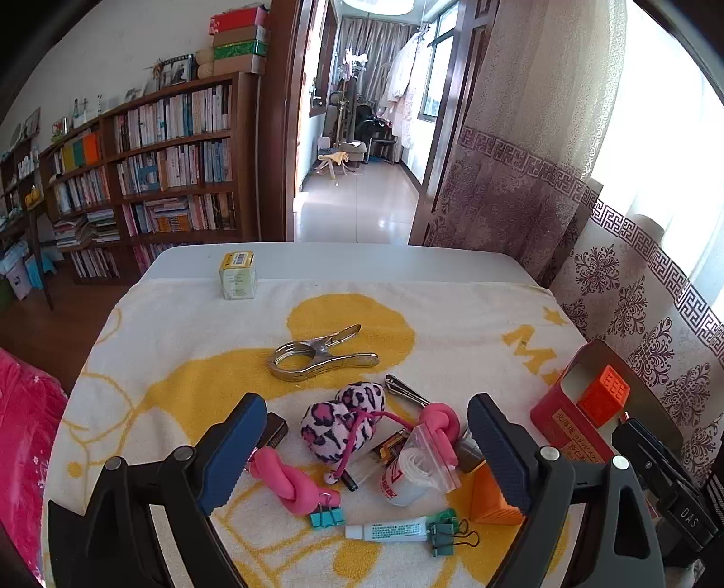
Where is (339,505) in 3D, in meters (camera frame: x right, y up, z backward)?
(-0.023, -0.153, -0.191)

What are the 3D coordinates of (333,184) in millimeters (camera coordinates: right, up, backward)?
(-387, 1586, -2999)

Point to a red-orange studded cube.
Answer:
(604, 396)

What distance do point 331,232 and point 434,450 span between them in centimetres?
207.7

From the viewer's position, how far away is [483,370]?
0.321 metres

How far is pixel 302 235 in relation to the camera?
6.601 feet

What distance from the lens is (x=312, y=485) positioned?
0.563ft

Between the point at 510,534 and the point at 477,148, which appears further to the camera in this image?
the point at 477,148

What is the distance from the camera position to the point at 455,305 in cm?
41.2

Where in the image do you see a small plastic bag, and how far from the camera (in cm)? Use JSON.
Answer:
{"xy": [419, 466], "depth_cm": 18.2}

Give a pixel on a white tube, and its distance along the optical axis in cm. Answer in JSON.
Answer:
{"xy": [387, 530], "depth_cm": 16.8}

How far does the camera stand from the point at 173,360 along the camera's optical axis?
0.880ft

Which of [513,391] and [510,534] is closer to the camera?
[510,534]

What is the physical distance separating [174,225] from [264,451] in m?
1.455

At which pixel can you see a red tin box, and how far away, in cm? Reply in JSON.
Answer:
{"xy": [557, 419], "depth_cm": 23.5}

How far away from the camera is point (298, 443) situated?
0.230 metres

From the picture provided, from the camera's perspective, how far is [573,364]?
299 millimetres

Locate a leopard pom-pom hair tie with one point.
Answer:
[344,421]

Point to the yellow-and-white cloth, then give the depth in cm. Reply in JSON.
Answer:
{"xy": [181, 344], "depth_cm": 28.9}

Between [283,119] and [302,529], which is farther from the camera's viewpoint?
[283,119]

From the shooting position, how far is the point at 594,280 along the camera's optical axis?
475 mm

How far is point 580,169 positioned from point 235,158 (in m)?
1.192

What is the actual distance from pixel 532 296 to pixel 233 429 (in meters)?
0.534
